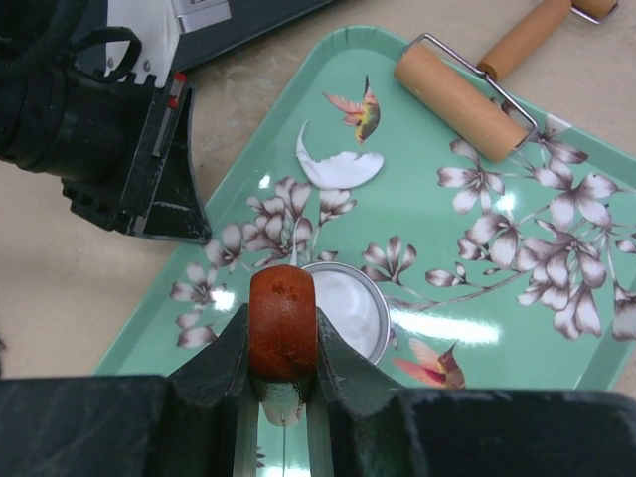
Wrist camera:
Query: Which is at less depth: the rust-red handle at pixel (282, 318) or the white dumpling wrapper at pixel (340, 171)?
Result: the rust-red handle
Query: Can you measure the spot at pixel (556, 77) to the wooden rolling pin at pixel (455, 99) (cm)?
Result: 10.3 centimetres
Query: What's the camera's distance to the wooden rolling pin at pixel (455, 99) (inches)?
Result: 12.7 inches
